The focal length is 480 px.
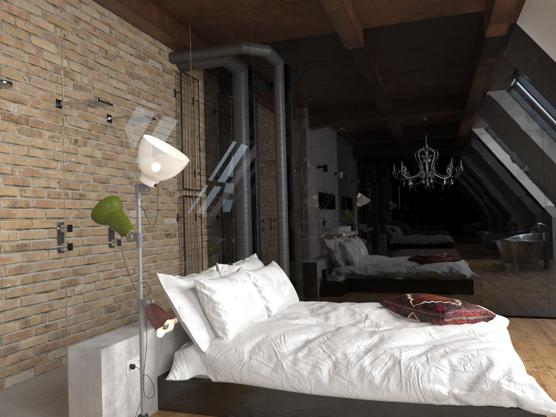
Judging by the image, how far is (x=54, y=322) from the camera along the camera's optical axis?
3797 millimetres

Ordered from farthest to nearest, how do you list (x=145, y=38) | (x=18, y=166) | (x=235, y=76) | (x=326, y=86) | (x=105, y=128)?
1. (x=326, y=86)
2. (x=235, y=76)
3. (x=18, y=166)
4. (x=145, y=38)
5. (x=105, y=128)

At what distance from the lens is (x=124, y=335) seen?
2.71 metres

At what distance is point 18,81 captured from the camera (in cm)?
354

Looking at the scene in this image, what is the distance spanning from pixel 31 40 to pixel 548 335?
501cm

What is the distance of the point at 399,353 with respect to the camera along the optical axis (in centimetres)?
260

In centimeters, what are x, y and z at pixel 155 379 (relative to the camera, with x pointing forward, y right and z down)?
(287, -73, 102)

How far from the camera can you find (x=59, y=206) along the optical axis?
153 inches

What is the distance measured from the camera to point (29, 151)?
11.9 ft

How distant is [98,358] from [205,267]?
1614 mm

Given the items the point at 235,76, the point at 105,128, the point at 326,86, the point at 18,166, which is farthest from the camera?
the point at 326,86

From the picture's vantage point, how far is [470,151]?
5354mm

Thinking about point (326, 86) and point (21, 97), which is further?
point (326, 86)

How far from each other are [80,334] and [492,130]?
4618mm

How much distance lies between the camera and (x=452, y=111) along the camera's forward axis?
5.42 metres

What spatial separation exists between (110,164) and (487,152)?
13.5 feet

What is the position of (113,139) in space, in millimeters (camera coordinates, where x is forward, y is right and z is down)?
(2902, -990, -417)

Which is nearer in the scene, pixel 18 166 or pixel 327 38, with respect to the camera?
pixel 18 166

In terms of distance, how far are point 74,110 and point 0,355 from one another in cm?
189

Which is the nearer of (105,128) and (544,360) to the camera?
(105,128)

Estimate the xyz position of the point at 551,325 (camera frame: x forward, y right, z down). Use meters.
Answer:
(4.75, 2.70, 1.16)

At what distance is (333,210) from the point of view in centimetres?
583

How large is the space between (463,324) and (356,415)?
1089 millimetres
